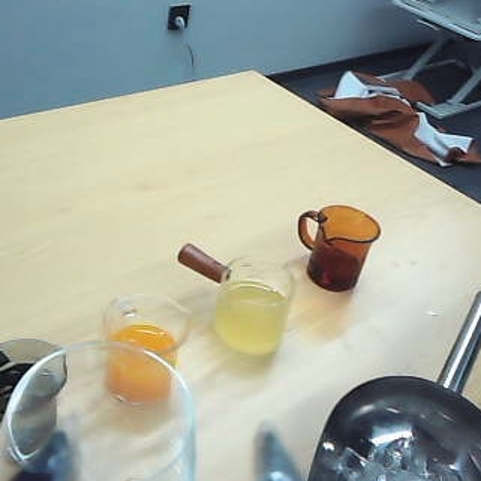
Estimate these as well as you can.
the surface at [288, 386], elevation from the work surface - 0 cm
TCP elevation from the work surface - 32 cm
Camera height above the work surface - 40 cm
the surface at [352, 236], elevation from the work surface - 5 cm
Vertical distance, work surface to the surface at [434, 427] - 7 cm
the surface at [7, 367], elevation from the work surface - 5 cm
